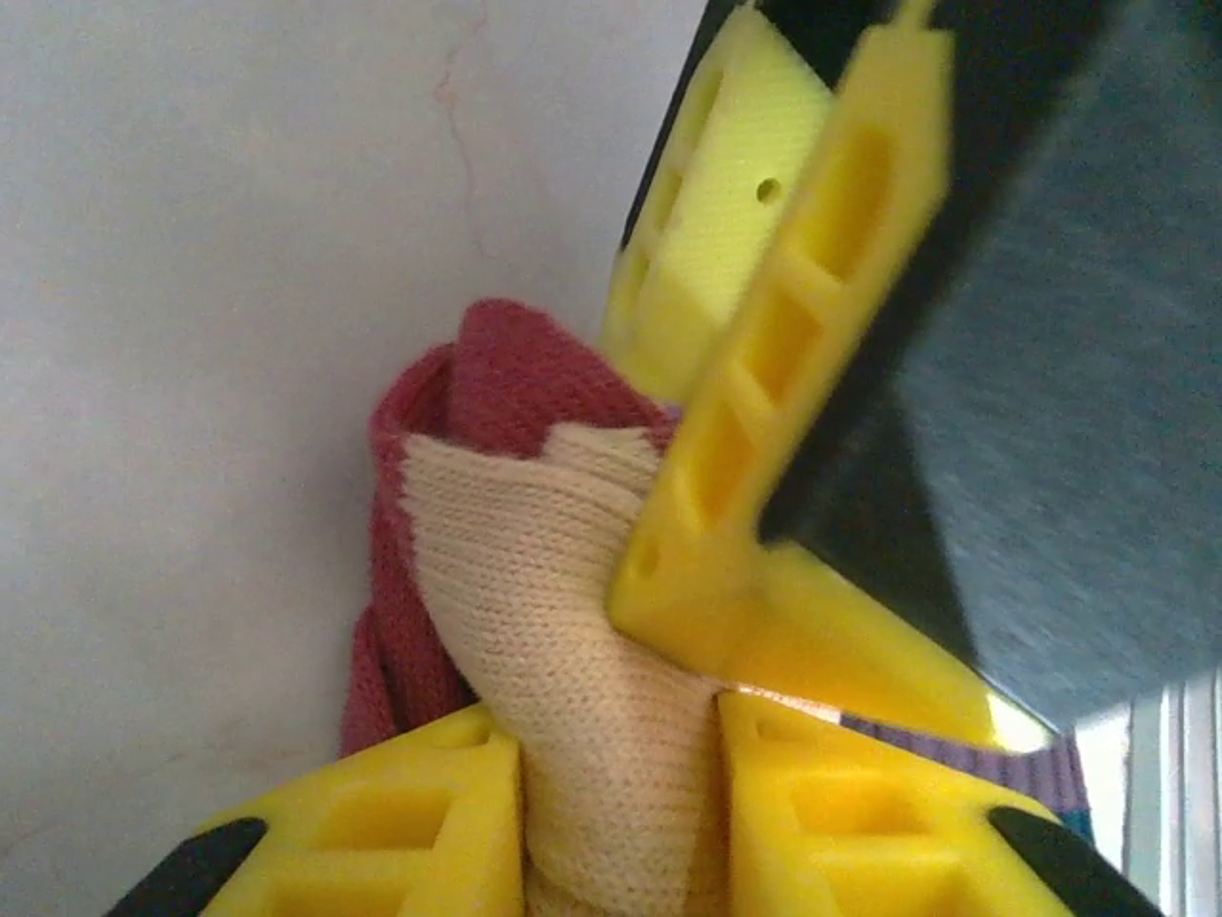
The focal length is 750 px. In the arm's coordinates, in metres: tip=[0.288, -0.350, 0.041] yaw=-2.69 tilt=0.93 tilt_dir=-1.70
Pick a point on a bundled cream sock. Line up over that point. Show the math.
Bundled cream sock: pixel (518, 554)
Spot straight below the gripper: (624, 737)
Gap right in the picture ≈ -0.022 m
Gap up in the picture ≈ 0.019 m
Picture right, in the arm's axes = (cos(yaw), sin(yaw)) = (cos(-2.69), sin(-2.69)) = (-0.900, -0.436)
Picture up, in the arm's axes = (-sin(yaw), cos(yaw)) = (0.436, -0.900)
Move = gap right × picture right + gap up × picture up = -0.022 × (-0.900, -0.436) + 0.019 × (0.436, -0.900) = (0.028, -0.008) m
Goal = tip + move = (0.288, -0.350) + (0.028, -0.008) = (0.316, -0.358) m
Length of the move = √(0.028² + (-0.008)²) = 0.029 m
Already lined up (within 0.02 m)? 0.029 ≥ 0.02, so no
